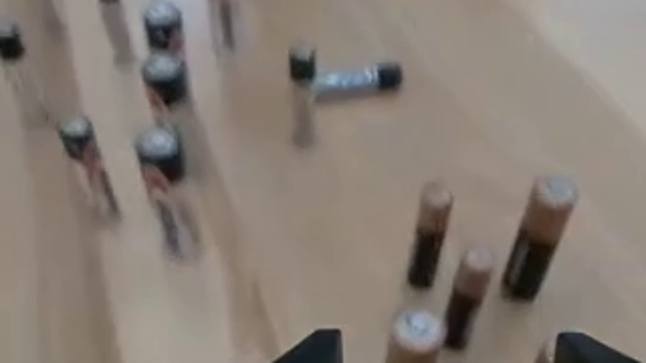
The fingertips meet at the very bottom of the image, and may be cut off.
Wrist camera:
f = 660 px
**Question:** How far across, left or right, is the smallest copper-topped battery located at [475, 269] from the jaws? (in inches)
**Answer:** 0.5 right

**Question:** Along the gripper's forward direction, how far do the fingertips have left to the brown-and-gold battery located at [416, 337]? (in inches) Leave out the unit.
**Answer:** 1.8

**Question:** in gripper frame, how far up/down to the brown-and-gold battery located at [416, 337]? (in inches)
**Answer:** 0.9 down

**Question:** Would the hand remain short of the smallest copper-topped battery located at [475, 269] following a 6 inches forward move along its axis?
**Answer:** No

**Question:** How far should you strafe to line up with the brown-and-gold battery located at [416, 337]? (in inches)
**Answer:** 0.2 left

